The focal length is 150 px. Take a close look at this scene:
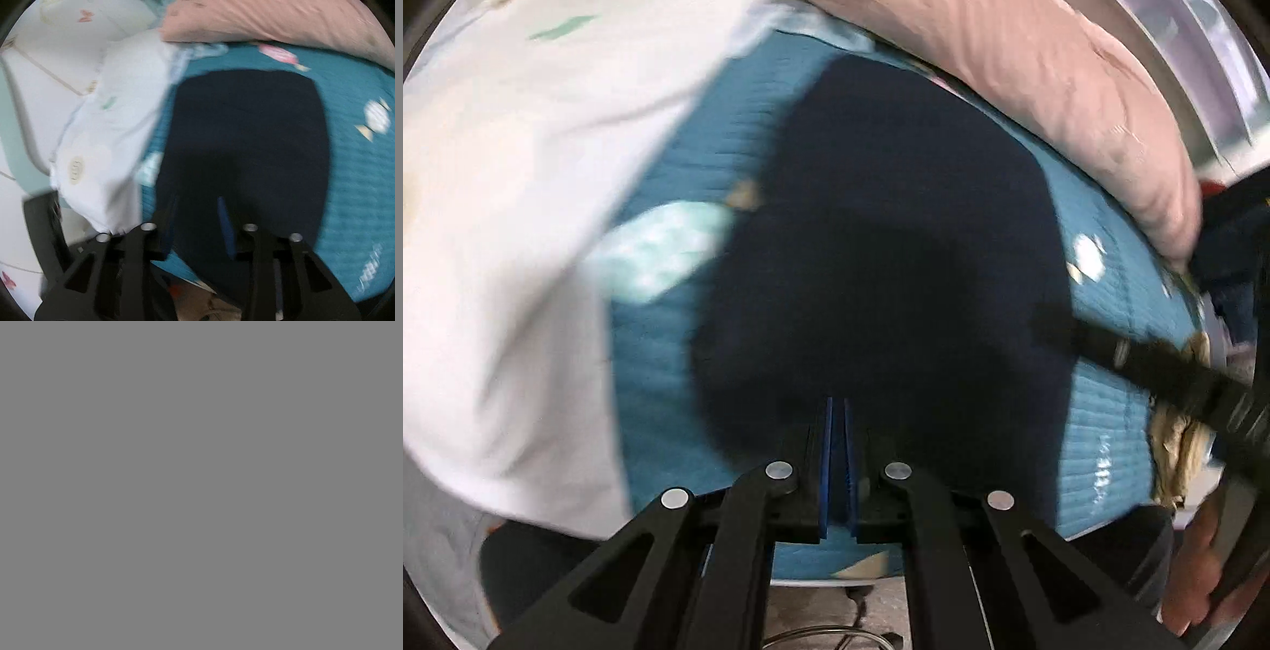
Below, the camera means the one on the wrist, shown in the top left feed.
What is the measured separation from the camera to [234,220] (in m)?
0.09

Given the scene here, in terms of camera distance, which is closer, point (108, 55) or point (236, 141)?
point (236, 141)

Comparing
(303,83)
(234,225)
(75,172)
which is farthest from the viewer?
(75,172)

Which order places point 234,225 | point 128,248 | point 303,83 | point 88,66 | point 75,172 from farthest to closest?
point 88,66 > point 75,172 > point 303,83 > point 234,225 > point 128,248

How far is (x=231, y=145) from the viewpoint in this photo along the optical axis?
263mm

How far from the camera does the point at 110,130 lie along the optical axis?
372 millimetres

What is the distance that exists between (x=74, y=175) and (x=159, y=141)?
10.25 inches

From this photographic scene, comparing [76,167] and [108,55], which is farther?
[108,55]

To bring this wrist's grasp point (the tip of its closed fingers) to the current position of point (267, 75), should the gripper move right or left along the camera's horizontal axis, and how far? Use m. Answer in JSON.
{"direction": "right", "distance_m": 0.159}

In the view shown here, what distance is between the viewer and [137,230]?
77 millimetres

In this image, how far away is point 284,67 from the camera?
27.3 centimetres

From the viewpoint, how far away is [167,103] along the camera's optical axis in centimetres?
36.7

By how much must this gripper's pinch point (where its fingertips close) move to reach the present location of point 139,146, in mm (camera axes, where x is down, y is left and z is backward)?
(-76, 130, -214)

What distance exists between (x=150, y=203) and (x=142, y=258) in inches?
10.99

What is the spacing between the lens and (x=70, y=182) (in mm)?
318

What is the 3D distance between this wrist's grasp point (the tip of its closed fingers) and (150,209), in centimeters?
22.3

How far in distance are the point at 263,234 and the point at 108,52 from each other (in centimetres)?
78.4

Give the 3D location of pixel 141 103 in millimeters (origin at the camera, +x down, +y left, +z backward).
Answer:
(-155, 139, -364)

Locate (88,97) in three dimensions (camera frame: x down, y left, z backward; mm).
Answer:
(-266, 428, -467)

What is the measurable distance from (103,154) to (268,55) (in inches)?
19.88

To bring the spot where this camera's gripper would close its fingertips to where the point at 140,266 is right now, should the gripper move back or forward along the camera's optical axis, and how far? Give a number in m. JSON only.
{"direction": "back", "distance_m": 0.077}

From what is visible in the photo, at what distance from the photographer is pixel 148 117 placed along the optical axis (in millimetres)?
352

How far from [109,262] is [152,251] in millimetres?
24

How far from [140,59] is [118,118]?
23.1cm

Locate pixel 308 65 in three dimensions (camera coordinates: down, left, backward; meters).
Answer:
(-0.240, -0.279, -0.240)

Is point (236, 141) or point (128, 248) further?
point (236, 141)

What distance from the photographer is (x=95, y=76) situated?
474mm
